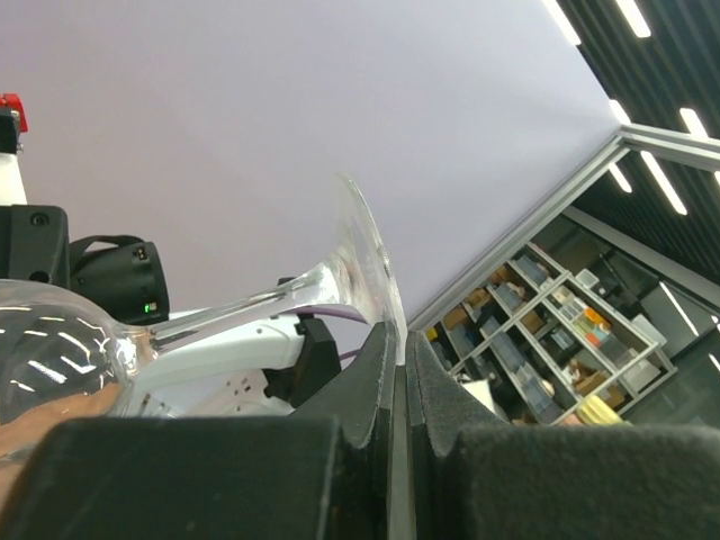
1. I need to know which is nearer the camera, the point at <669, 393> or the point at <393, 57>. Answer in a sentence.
In the depth comparison of the point at <669, 393> and the point at <393, 57>, the closer one is the point at <393, 57>.
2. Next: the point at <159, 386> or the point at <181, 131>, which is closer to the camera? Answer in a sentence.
Comparing how far the point at <159, 386> and the point at <181, 131> are from the camera, the nearer is the point at <159, 386>.
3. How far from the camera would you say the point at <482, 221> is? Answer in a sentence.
The camera sees the point at <482, 221> at a depth of 0.811 m.
